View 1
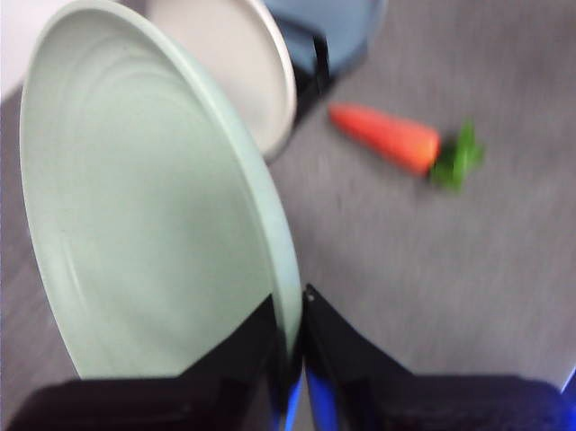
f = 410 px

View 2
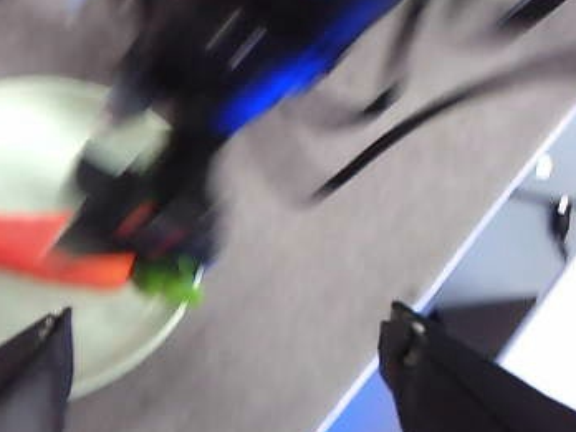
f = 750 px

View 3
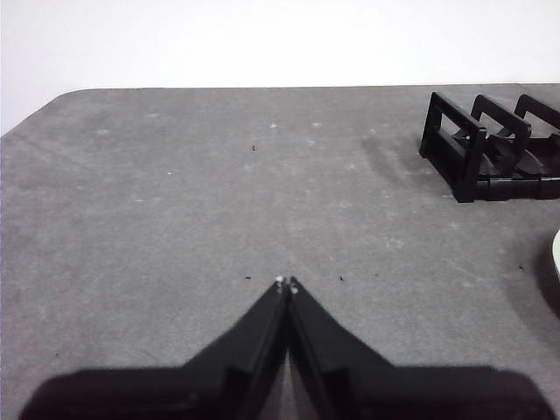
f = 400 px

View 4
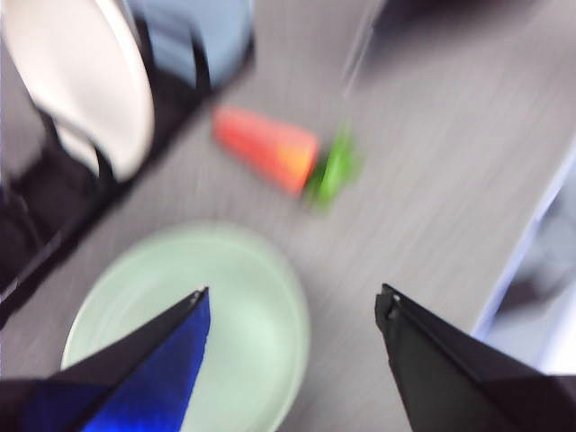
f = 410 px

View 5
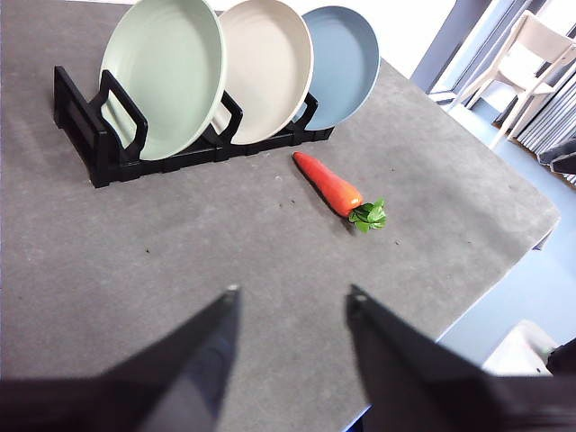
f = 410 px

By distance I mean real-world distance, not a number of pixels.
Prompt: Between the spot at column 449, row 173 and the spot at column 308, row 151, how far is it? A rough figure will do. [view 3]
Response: 17 cm

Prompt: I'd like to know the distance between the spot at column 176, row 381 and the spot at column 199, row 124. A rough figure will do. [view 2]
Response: 19 cm

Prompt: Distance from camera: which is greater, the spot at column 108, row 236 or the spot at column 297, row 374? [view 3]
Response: the spot at column 108, row 236

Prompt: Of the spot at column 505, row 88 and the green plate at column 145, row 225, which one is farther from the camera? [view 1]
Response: the spot at column 505, row 88

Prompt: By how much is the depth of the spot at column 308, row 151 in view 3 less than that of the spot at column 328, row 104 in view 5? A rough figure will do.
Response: 17 cm

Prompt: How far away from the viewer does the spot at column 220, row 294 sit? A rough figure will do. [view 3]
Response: 29 cm

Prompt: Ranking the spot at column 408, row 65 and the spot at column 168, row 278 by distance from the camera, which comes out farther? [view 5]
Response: the spot at column 408, row 65

